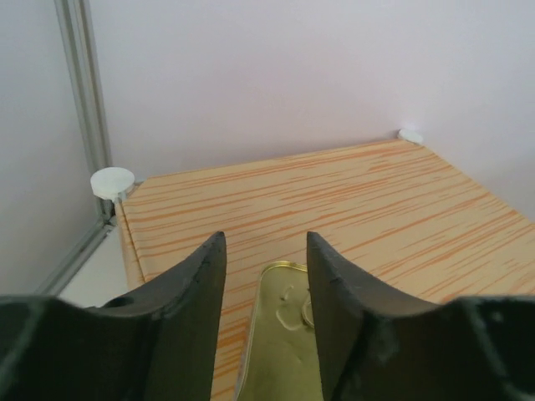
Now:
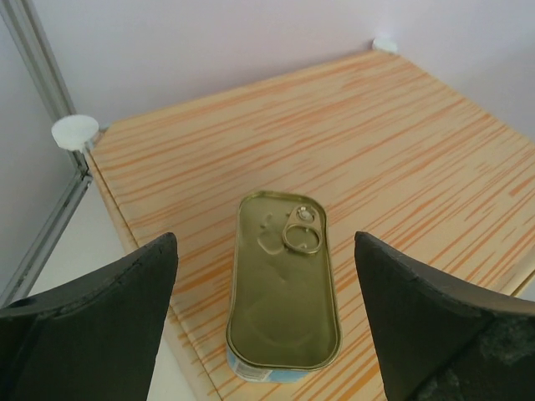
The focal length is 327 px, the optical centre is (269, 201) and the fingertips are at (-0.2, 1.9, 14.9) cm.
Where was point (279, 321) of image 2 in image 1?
out of view
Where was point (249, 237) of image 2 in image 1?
[268, 308]
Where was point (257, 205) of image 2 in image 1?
[278, 276]
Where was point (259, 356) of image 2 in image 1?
out of view
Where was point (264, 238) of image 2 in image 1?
[283, 311]
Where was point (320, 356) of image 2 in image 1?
out of view
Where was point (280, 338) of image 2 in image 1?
out of view
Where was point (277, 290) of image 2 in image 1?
[291, 371]
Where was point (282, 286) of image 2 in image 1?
[297, 368]
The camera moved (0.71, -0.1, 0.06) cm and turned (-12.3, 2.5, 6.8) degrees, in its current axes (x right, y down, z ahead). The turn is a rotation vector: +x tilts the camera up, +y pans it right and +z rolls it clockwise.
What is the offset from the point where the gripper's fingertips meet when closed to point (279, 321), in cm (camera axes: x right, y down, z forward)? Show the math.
In image 1: out of view, so can't triangulate
Estimated depth ≈ 15.6 cm
Right of the camera = (x − centre x) × depth / focal length = (279 − 269) × 15.6 / 327 = 0.5 cm
Down from the camera = (y − centre y) × depth / focal length = (321 − 201) × 15.6 / 327 = 5.7 cm
Offset = (right, down, depth) − fingertips = (0.5, 5.7, 15.6) − (-0.2, 1.9, 14.9) = (0.7, 3.8, 0.7) cm
Is that point where the fingertips would close? no
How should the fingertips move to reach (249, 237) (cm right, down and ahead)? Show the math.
In image 1: (268, 308)
Lens distortion: small
Corrected for the turn = (268, 308) rotated by (12.3, -2.5, -6.8) degrees = (262, 235)
Shift in x = 262 − 249 = 13 px
Pixels from centre = 262 − 269 = -7 px
Depth = (focal length × move right − pixels from centre × move ahead) / shift = (327 × 0.71 − (-7) × 0.06) / 13 = (232.17 − (-0.42)) / 13 = 232.59 / 13 = 17.9 cm
Right of the camera = (x − centre x) × depth / focal length = (249 − 269) × 17.9 / 327 = -1.1 cm
Down from the camera = (y − centre y) × depth / focal length = (237 − 201) × 17.9 / 327 = 2.0 cm
Offset = (right, down, depth) − fingertips = (-1.1, 2.0, 17.9) − (-0.2, 1.9, 14.9) = (-0.9, 0.1, 3.0) cm
Is that point where the fingertips would close? no
